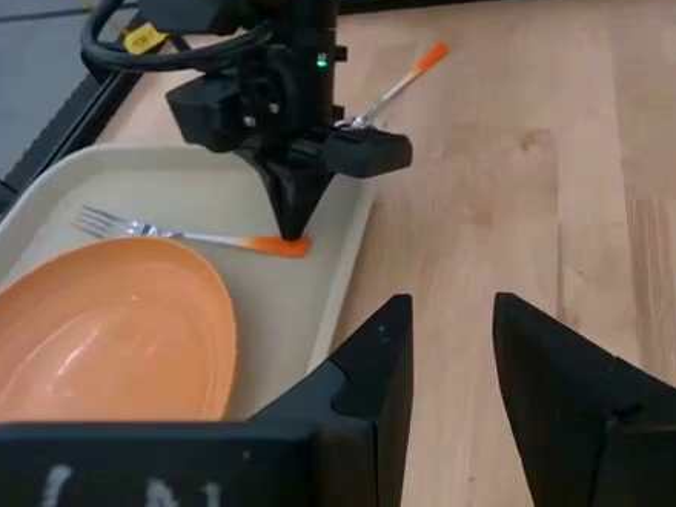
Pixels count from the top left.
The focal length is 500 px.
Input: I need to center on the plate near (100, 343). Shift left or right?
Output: left
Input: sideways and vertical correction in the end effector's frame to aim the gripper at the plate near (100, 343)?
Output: Left: 245mm, down: 151mm.
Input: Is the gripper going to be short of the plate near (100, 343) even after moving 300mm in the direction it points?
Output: No.
